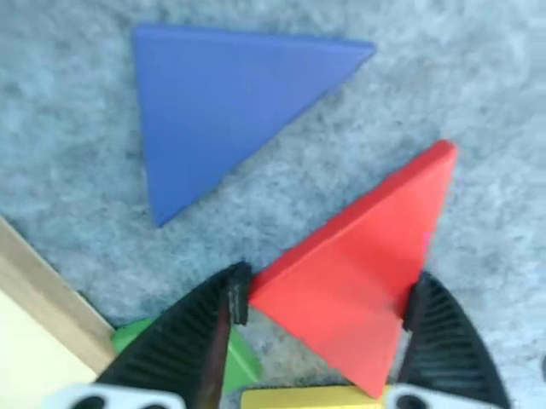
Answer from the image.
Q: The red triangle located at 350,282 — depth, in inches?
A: 4.2 in
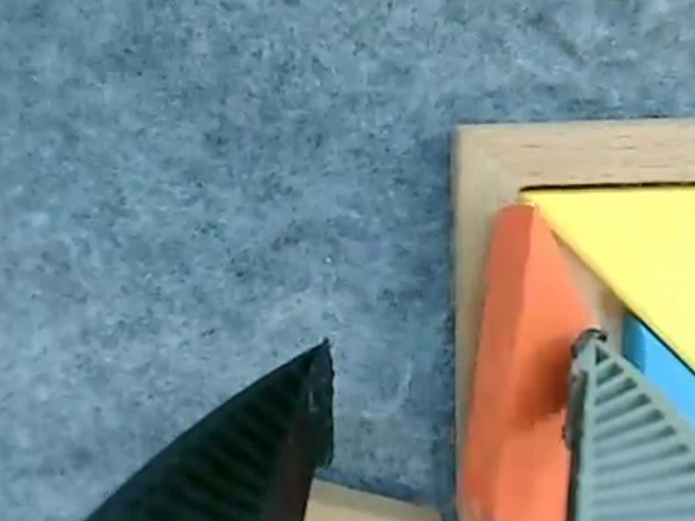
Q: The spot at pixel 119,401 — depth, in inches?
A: 5.6 in
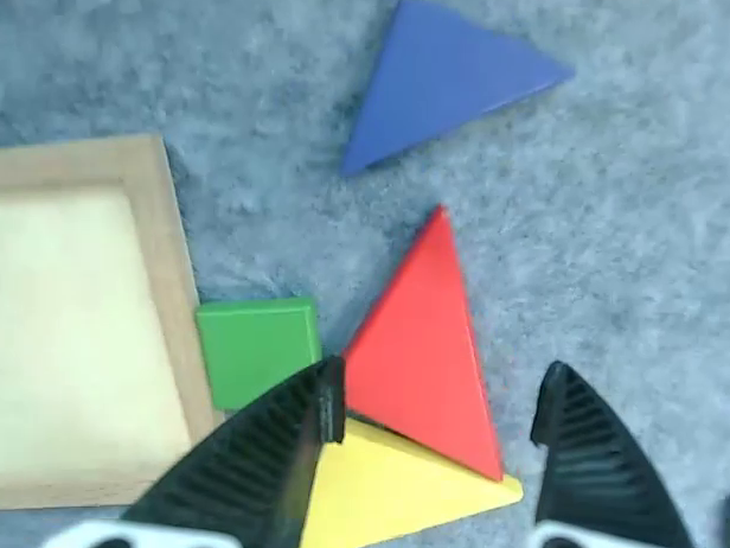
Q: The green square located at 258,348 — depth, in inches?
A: 6.3 in
